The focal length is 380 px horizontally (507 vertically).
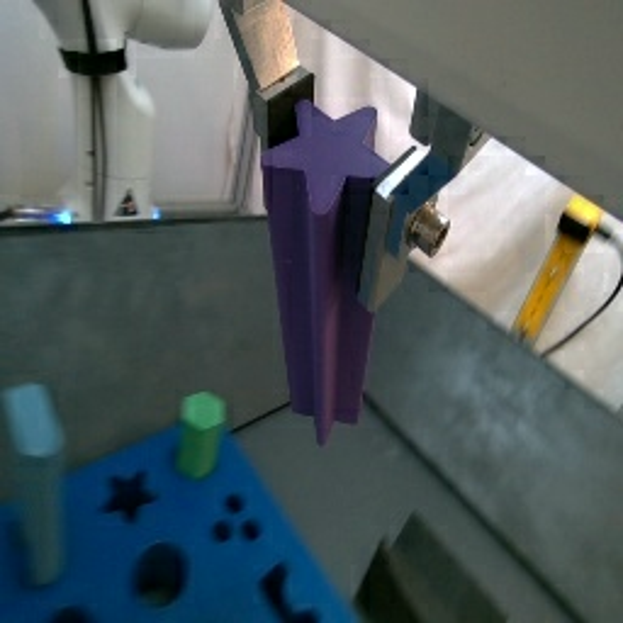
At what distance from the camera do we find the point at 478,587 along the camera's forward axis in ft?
1.335

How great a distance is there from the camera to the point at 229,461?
0.403 metres

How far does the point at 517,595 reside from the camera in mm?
463

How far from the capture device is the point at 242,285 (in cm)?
53.0

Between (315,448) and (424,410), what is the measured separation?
188 mm

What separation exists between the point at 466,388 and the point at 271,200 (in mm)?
545

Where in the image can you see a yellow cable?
(565,268)

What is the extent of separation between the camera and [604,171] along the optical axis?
6.4cm

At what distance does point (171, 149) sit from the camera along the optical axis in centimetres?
97.5

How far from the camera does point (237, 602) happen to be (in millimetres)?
309

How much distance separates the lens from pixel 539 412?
0.549 metres

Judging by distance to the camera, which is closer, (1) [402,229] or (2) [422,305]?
(1) [402,229]

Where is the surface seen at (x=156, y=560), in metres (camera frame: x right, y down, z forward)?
(-0.128, 0.161, 0.329)

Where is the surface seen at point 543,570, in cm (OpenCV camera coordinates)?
(30.7, 24.6, 48.3)

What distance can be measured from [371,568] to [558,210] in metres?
0.529

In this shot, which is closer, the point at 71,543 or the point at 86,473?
the point at 71,543

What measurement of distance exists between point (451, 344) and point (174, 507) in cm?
46.1

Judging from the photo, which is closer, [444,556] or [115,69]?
[444,556]
